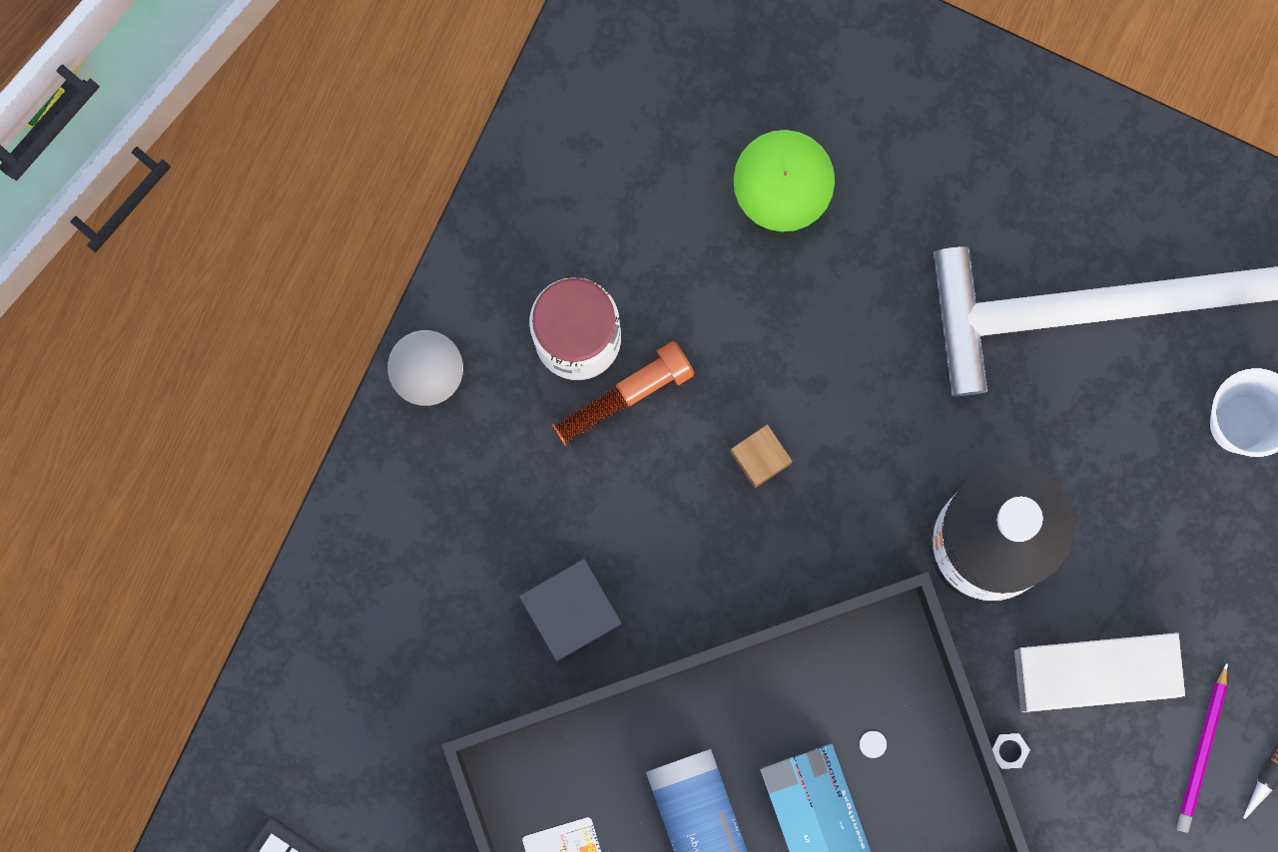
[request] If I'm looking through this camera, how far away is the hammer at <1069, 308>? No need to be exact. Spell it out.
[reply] eleven feet
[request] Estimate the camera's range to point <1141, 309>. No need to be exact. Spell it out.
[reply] eleven feet
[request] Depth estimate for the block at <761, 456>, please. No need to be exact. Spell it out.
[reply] eleven feet
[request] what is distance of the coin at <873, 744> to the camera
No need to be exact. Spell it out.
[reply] eleven feet
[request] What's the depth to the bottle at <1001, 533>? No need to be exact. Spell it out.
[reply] ten feet
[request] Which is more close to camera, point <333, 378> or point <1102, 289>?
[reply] point <1102, 289>
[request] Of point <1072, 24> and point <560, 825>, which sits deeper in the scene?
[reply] point <1072, 24>
